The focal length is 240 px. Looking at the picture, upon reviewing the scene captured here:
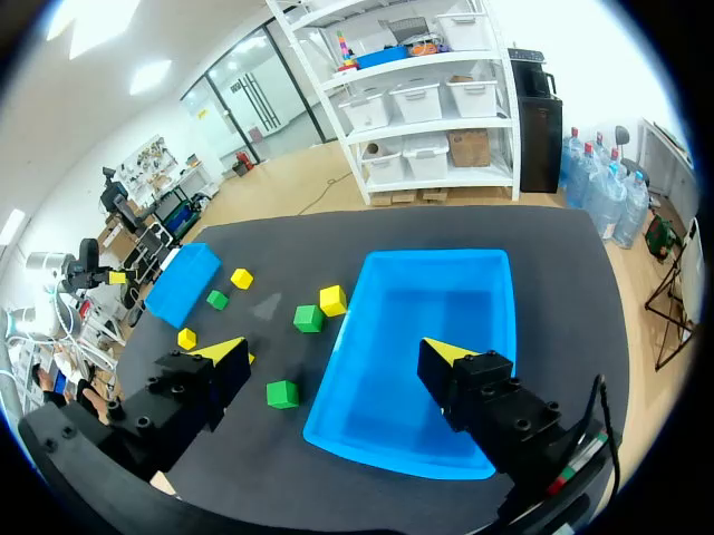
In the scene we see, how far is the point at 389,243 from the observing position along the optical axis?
1.300 ft

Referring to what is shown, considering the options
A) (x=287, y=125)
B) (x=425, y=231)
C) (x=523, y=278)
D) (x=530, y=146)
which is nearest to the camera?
(x=523, y=278)

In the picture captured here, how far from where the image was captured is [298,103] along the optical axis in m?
3.04

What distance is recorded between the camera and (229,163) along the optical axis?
4483 millimetres

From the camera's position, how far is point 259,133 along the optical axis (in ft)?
12.15

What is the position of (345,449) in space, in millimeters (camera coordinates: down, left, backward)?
(160, -2, -151)

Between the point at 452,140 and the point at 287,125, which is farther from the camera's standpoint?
the point at 287,125

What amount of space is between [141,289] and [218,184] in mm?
2834

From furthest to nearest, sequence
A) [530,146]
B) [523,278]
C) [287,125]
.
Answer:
[287,125], [530,146], [523,278]

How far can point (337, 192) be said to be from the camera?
211.6 centimetres

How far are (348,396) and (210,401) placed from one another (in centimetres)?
20.9

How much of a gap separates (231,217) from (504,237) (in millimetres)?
3109

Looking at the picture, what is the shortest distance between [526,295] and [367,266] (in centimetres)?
21.5

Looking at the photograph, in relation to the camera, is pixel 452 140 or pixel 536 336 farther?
pixel 452 140

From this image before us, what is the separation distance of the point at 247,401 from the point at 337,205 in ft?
5.95

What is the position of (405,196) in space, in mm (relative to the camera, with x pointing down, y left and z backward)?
(-461, -457, -1637)

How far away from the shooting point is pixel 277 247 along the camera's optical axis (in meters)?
0.52

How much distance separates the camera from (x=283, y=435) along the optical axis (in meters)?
0.24

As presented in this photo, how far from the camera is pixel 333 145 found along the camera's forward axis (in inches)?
122.77

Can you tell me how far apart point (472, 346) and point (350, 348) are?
14.0 centimetres

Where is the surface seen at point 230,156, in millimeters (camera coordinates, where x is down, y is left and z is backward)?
(-2228, 2413, -4319)

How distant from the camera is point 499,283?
0.762 feet

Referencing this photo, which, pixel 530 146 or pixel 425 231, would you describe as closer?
pixel 425 231
